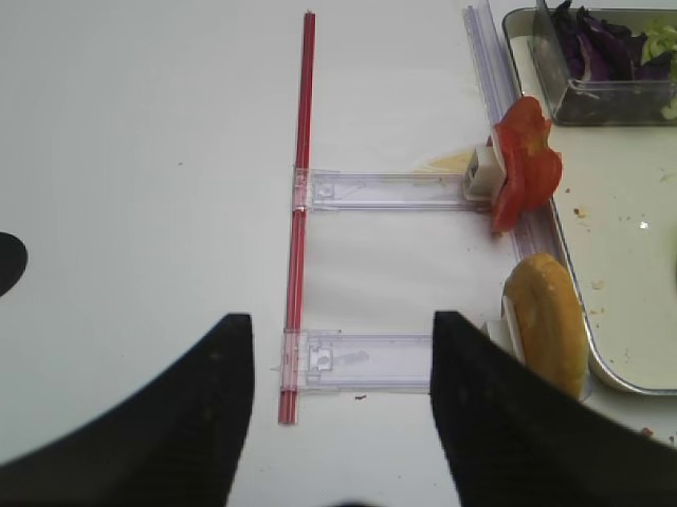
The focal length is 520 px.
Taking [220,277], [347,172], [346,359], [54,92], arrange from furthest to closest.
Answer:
[54,92]
[347,172]
[220,277]
[346,359]

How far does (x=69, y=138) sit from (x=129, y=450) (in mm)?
434

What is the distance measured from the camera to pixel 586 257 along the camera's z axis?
374 mm

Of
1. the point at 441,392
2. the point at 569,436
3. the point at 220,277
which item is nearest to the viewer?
the point at 569,436

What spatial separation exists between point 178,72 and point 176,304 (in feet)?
0.780

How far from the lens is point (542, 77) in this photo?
0.469 metres

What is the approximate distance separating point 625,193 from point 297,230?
25.5 cm

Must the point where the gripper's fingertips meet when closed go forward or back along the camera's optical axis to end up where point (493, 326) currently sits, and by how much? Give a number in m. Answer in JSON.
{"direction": "forward", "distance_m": 0.180}

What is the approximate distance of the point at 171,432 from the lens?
0.070 m

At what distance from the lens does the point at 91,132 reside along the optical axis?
44.0 centimetres

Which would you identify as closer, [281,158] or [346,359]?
[346,359]

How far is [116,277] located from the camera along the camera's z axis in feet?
1.198

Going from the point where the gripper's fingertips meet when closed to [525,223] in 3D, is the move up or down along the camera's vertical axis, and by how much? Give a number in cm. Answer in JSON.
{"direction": "up", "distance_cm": 3.2}

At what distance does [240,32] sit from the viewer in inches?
20.29

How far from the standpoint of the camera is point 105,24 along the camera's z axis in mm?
520

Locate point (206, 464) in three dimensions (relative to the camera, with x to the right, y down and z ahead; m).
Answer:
(-0.021, 0.038, 0.084)

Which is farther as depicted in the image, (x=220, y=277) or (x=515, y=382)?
(x=220, y=277)

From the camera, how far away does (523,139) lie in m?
0.381

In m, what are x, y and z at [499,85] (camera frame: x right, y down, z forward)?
(0.145, -0.131, 0.474)

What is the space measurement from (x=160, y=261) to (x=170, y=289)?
0.025 meters

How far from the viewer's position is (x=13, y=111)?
0.453 m

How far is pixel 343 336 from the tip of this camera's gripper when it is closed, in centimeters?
22.5

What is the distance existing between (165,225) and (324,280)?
0.420 ft

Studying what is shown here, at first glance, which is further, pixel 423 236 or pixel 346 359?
pixel 423 236

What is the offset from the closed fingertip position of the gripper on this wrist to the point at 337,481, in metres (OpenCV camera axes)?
(-0.002, 0.115, 0.175)

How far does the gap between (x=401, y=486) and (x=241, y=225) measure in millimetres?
207

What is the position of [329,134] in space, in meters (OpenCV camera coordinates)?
(-0.009, -0.080, 0.441)
